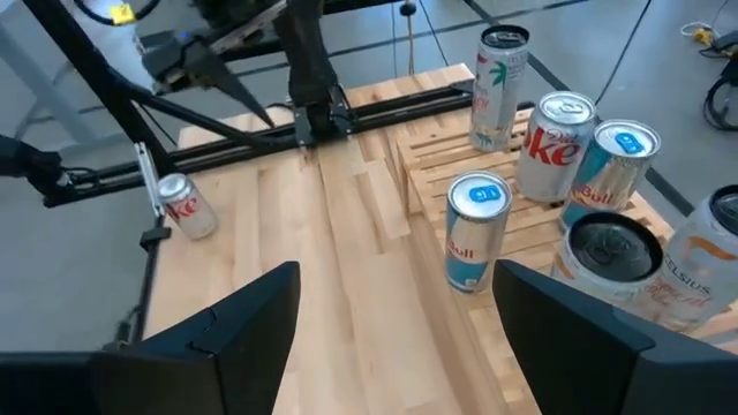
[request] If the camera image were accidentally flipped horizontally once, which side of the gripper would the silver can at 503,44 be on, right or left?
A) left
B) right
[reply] A) left
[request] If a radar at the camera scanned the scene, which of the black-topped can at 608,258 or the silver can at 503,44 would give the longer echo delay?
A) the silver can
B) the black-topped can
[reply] A) the silver can
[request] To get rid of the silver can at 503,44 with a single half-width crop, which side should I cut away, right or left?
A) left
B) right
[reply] B) right
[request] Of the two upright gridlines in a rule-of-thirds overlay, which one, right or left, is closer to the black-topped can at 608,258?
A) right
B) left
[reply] A) right
